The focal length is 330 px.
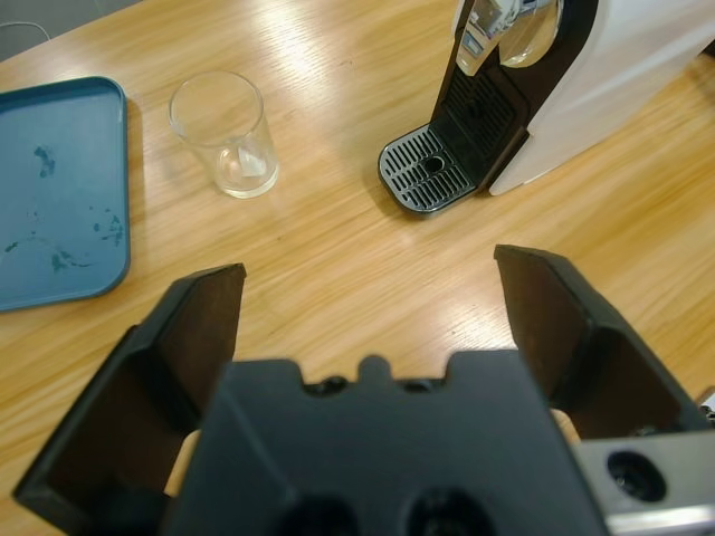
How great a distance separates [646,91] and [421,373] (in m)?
0.312

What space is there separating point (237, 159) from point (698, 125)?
1.724 ft

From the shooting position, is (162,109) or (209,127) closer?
(209,127)

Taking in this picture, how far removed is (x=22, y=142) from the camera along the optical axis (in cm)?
32.5

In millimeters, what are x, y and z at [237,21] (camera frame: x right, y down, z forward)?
(-146, -307, 376)

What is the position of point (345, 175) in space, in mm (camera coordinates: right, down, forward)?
(-20, -116, 339)

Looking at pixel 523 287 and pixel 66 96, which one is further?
pixel 66 96

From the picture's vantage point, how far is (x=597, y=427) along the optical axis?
0.077m

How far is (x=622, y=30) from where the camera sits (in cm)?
17.1

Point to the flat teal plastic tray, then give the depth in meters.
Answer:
(55, 191), 0.315 meters

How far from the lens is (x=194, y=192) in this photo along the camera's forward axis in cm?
32.5

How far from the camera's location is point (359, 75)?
369 millimetres

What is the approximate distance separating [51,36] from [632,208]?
2.178 m

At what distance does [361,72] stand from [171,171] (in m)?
0.230

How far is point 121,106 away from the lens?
0.330 meters

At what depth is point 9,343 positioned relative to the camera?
28.1 centimetres

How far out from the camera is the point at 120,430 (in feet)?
0.218

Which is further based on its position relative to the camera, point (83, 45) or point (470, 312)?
point (83, 45)
